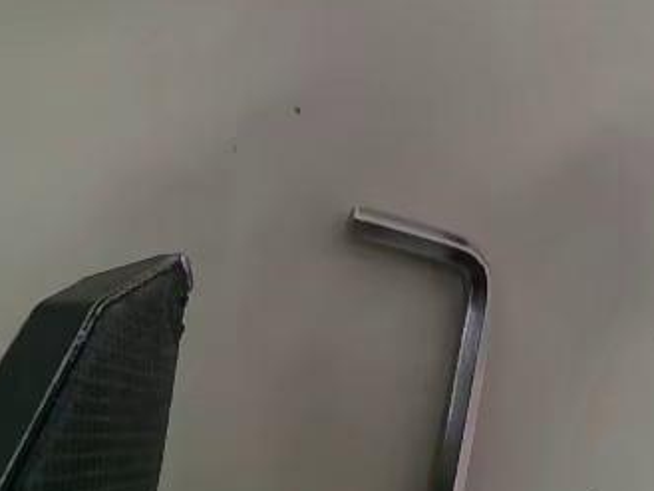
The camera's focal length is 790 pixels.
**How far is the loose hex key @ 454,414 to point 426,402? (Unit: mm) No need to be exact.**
~5 mm

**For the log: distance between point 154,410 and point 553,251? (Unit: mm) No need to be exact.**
~75 mm

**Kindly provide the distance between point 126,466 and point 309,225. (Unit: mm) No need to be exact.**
~57 mm

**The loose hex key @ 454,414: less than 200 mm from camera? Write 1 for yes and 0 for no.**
1

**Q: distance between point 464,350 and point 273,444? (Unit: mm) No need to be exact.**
~34 mm

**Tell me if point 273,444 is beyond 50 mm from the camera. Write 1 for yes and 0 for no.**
1

